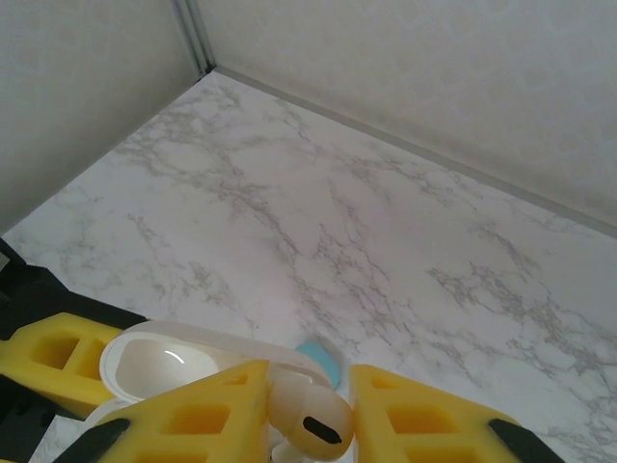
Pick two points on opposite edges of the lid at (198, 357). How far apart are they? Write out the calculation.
Actual span ≈ 4.9 cm
Edge pixels: (99, 365), (293, 350)
Apparent span = √((293 − 99)² + (365 − 350)²) = 195 px
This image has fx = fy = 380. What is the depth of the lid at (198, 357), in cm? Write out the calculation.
Distance = focal length × actual span / apparent span = 380 × 4.9 / 195 = 9.5 cm
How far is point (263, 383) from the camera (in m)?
0.079
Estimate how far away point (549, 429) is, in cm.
36.9
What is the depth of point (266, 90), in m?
0.706
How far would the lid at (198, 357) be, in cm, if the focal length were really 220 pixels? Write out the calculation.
Distance = focal length × actual span / apparent span = 220 × 4.9 / 195 = 5.5 cm
